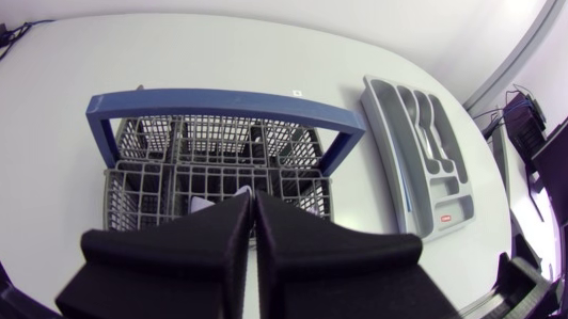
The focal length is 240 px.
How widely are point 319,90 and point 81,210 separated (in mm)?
493

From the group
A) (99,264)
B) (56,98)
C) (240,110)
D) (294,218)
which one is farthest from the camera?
(56,98)

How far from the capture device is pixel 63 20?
367 millimetres

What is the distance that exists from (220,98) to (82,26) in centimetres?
59.2

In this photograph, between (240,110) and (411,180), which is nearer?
(240,110)

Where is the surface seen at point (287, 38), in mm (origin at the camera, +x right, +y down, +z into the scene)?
(16, -302, 557)

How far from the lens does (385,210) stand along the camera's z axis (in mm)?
411

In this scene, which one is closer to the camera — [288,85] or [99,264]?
[99,264]

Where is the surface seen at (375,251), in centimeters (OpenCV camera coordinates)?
(1.8, 1.8, 4.3)

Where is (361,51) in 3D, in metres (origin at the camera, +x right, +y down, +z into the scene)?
(0.239, -0.311, 0.643)

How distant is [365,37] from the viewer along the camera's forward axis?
2.250 feet

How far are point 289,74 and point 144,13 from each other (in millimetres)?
414

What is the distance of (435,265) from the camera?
15.31 inches

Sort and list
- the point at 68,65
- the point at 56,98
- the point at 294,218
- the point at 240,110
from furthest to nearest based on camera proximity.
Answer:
the point at 68,65
the point at 56,98
the point at 240,110
the point at 294,218

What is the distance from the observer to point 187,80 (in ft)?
1.325

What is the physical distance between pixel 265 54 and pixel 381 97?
291 millimetres

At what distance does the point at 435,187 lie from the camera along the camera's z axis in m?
0.463

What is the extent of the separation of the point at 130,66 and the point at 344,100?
45.3cm

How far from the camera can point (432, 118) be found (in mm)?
537

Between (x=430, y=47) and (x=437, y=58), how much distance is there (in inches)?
3.48

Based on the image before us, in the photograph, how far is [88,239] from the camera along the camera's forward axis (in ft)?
0.116

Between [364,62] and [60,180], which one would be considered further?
[364,62]

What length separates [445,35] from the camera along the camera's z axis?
2.247ft
